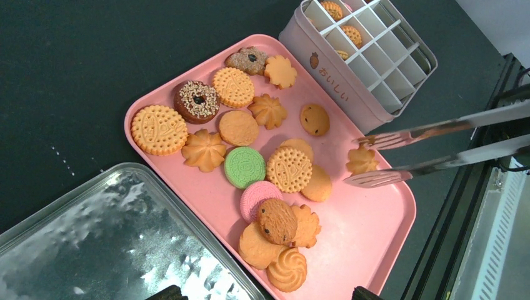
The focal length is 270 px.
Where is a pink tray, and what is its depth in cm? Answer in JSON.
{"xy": [367, 215], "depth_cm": 32.4}
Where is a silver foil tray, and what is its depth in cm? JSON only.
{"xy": [116, 243], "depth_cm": 21.2}
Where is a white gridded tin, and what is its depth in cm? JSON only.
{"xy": [378, 73], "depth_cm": 34.5}
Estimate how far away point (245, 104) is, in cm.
29.4
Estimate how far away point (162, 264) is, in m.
0.221
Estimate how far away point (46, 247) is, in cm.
19.4
